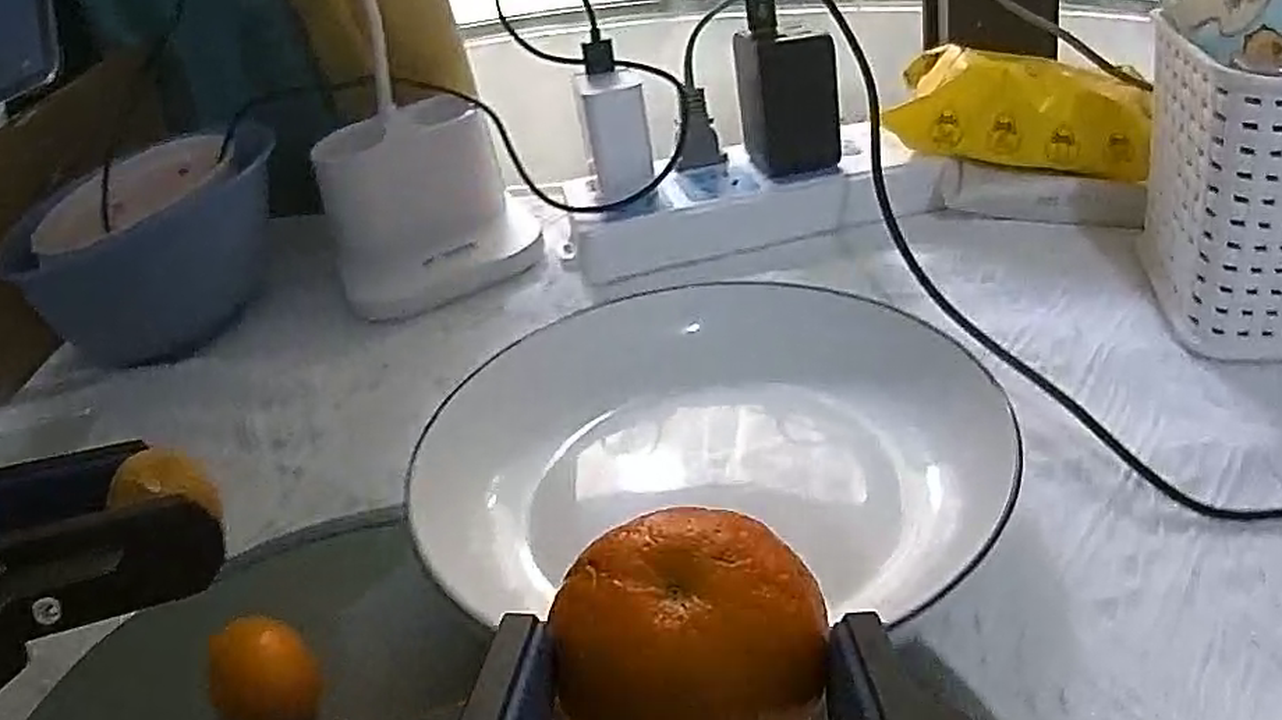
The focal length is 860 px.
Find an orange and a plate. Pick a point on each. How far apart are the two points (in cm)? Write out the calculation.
Orange: at (687, 620), depth ≈ 11.4 cm
Plate: at (835, 419), depth ≈ 28.0 cm
Offset across the image ≈ 5.5 cm
Depth offset = 28.0 - 11.4 = 16.6 cm
Straight-line distance = √(offset across the image² + depth offset²) = √(5.5² + 16.6²) = 17.5 cm
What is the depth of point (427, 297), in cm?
38.6
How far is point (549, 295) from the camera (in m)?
0.386
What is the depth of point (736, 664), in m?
0.112
